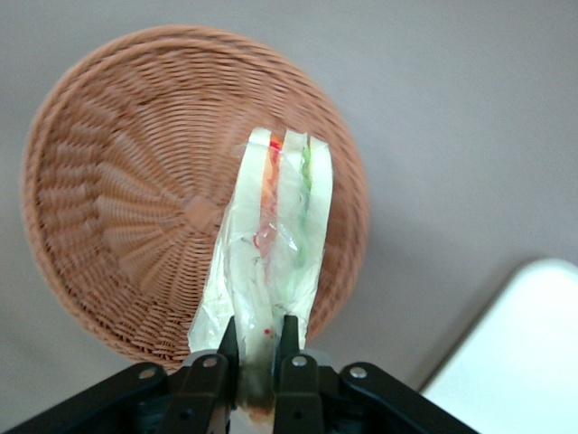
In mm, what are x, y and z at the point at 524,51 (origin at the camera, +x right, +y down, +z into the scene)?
(190, -139, 285)

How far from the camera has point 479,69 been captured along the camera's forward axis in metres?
0.291

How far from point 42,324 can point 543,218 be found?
1.698ft

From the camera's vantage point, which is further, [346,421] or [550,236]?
[550,236]

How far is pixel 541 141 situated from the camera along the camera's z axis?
0.296m

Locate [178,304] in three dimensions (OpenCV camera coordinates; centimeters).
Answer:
(-11.3, 8.2, 34.9)

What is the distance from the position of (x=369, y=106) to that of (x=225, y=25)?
0.475 ft

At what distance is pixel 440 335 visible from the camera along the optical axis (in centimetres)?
33.9

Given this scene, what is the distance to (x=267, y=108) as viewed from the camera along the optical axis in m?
0.298

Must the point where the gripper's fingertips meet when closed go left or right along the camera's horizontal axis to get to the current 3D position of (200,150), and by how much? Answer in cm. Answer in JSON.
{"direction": "left", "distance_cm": 7.0}

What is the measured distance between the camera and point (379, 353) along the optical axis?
35.0cm

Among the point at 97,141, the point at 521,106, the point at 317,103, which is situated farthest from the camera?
the point at 97,141

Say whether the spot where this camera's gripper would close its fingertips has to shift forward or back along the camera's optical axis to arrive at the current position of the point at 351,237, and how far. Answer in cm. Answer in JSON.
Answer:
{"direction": "forward", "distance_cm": 11.5}

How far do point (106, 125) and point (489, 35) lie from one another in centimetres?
33.7

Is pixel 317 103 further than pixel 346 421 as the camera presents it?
Yes

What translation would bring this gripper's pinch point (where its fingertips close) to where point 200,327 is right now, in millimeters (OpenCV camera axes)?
(-32, 0, 8)

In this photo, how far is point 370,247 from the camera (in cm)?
32.9

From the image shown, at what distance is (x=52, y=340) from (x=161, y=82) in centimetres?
30.9

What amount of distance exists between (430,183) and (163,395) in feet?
0.910

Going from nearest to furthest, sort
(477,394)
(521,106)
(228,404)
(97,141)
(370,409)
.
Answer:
(370,409) < (228,404) < (521,106) < (97,141) < (477,394)

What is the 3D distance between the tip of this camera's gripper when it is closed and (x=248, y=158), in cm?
8.5

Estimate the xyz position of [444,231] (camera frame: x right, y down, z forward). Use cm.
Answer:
(14.0, 0.9, 32.0)

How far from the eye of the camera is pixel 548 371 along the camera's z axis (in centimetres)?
33.1

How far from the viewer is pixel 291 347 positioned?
5.07 inches

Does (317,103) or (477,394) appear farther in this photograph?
(477,394)

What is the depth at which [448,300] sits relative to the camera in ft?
1.088

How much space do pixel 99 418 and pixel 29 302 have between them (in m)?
0.377
